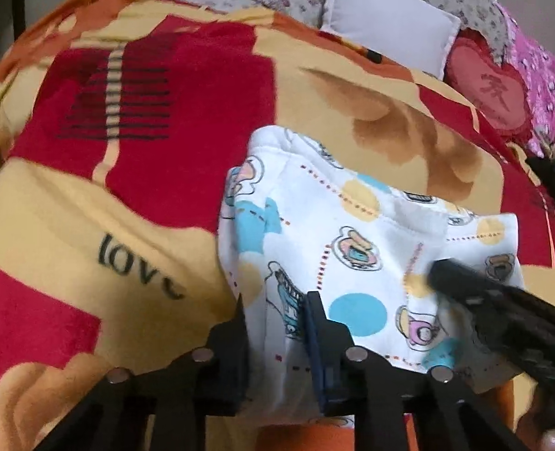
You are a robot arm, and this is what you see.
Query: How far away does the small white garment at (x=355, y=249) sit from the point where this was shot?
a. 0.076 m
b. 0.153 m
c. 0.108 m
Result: b
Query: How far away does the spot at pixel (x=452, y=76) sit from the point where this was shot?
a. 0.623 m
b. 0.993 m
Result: a
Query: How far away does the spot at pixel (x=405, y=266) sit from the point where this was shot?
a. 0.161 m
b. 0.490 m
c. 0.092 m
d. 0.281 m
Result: a
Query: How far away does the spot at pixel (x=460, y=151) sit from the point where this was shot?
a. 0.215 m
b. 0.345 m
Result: a
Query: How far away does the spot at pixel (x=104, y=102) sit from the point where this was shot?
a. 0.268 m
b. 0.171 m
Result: b
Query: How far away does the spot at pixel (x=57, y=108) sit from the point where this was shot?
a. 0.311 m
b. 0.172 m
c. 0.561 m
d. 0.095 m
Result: b
